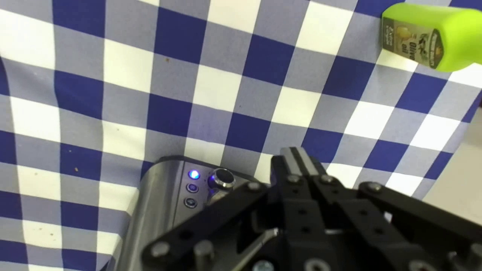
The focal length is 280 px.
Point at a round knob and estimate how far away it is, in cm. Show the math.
Pixel: (221, 181)
Opposite edges: (209, 177), (235, 180)
Size in pixels = √((235 - 209)² + (180 - 177)²) = 26 px
Actual size ≈ 2.7 cm
Distance = focal length · actual size / size in pixels = 280 · 2.7 / 26 = 29.1 cm
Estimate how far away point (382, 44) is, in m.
0.273
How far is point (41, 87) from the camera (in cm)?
28.0
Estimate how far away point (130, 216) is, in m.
0.363
